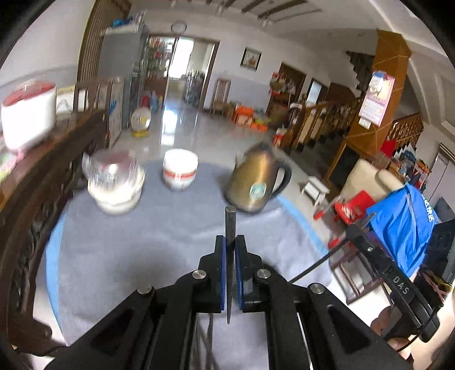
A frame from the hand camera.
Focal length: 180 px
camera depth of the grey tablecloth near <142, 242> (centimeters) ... 40.3
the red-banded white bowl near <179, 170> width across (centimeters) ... 11.5
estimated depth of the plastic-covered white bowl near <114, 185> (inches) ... 14.9
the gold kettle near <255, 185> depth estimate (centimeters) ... 52.8
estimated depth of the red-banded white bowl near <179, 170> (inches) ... 20.9
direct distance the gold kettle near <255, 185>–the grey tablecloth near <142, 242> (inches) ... 14.3
